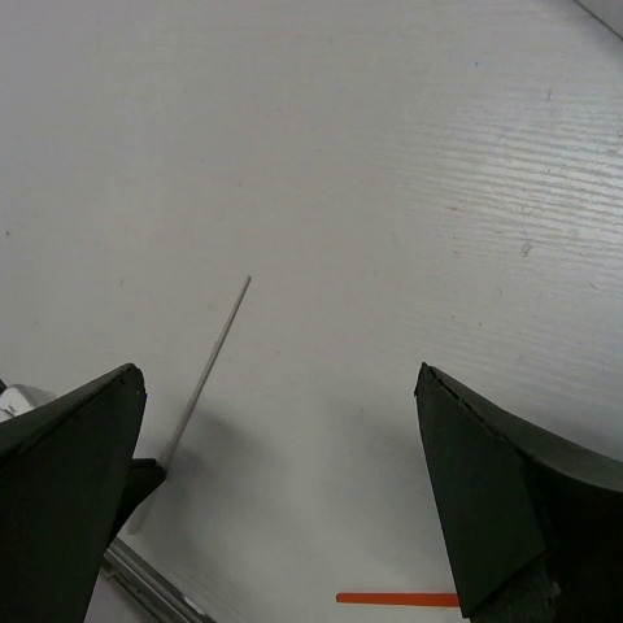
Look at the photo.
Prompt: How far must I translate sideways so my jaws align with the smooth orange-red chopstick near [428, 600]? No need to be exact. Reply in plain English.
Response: About 7 cm to the right.

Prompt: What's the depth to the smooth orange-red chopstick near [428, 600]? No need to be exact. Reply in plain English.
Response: Around 26 cm.

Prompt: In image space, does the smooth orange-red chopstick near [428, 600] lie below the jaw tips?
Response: Yes.

